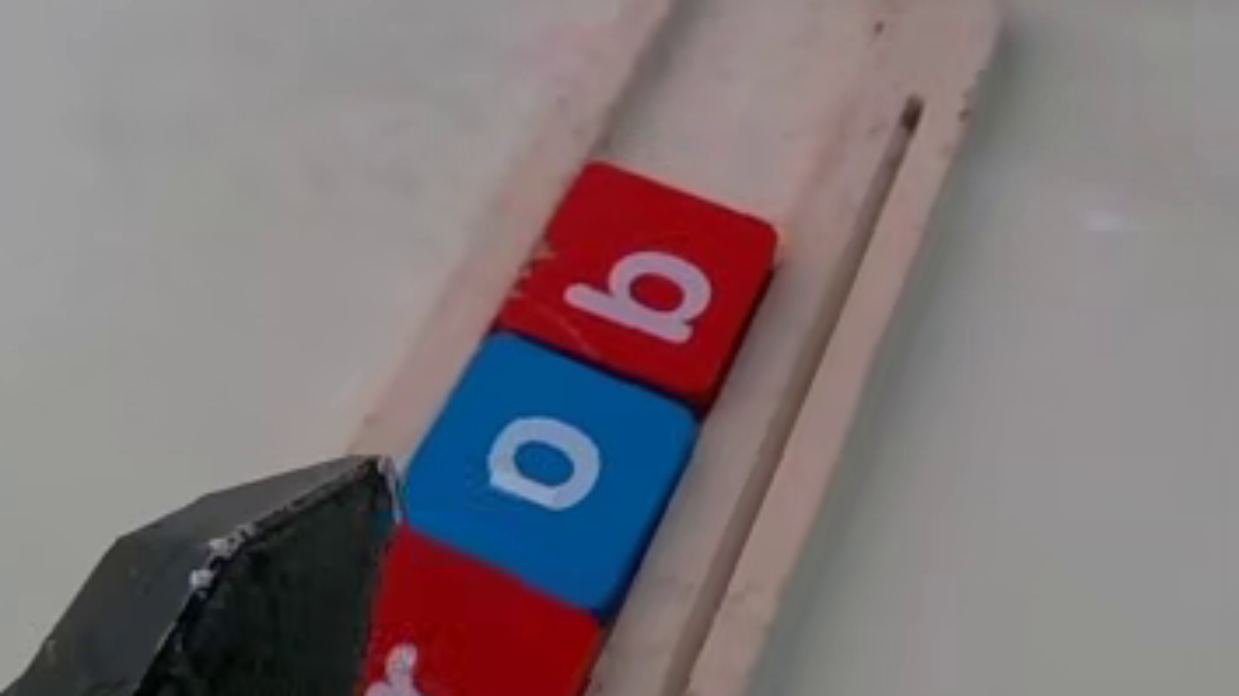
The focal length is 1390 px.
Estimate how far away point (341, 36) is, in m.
0.227
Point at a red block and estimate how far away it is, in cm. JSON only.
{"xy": [642, 285], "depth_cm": 19.8}
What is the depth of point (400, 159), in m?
0.216
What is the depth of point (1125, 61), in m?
0.237
